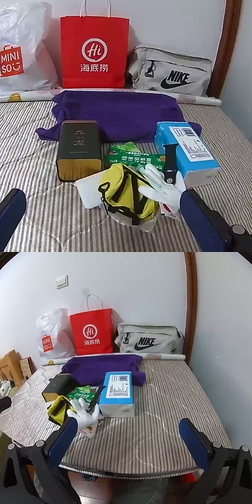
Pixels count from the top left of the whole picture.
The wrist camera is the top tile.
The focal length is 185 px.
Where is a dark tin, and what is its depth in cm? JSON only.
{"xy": [78, 150], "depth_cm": 32.1}
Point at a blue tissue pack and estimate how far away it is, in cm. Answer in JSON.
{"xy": [187, 151], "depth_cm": 33.8}
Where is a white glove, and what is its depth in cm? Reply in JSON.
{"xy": [163, 184], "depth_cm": 28.2}
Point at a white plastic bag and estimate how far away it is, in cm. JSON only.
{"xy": [16, 49], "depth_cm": 48.2}
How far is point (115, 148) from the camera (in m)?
0.392
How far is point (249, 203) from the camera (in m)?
0.304
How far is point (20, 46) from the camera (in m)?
0.481
